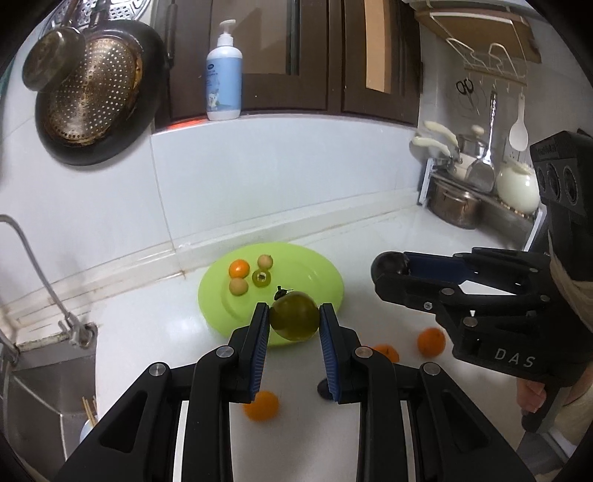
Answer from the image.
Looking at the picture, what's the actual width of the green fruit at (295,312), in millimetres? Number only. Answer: 26
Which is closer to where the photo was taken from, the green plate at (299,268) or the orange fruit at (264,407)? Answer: orange fruit
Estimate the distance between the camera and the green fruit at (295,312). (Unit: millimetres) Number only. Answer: 113
